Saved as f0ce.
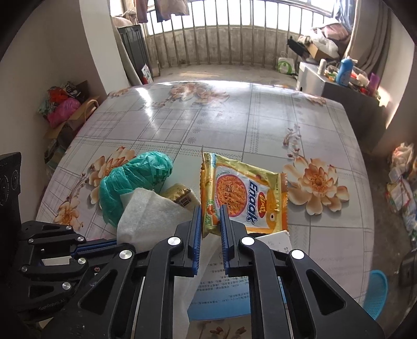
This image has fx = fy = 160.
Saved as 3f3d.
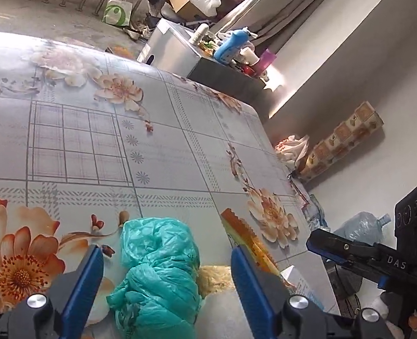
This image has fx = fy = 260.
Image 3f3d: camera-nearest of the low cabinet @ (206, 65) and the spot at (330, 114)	The low cabinet @ (206, 65)
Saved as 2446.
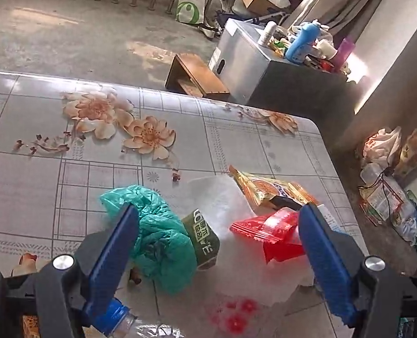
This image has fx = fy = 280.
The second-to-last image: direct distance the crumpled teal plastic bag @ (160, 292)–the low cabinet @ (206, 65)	994 mm
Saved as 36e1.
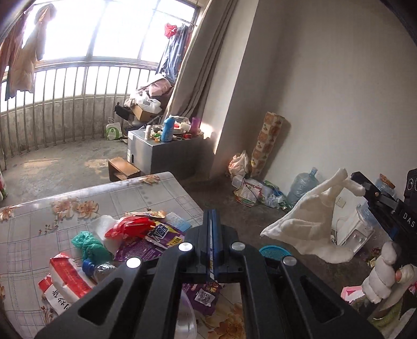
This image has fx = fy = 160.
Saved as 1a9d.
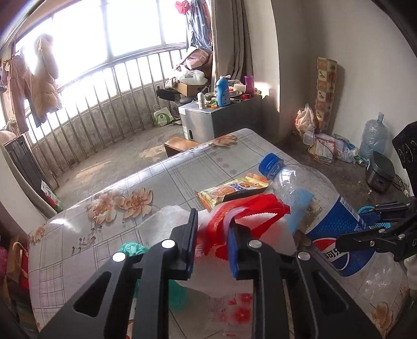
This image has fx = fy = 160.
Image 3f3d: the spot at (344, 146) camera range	1531 mm
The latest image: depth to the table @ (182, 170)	332 mm
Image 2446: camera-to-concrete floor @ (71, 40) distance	1285 mm
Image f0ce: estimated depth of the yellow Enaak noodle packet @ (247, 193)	137 mm
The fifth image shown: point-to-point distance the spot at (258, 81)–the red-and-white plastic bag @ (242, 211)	1411 mm
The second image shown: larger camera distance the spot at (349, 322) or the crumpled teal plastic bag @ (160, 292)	The crumpled teal plastic bag @ (160, 292)
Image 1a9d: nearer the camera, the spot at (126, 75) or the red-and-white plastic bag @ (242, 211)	The red-and-white plastic bag @ (242, 211)
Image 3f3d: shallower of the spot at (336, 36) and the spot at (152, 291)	The spot at (152, 291)
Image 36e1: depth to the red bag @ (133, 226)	269 mm
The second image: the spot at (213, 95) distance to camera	480 mm
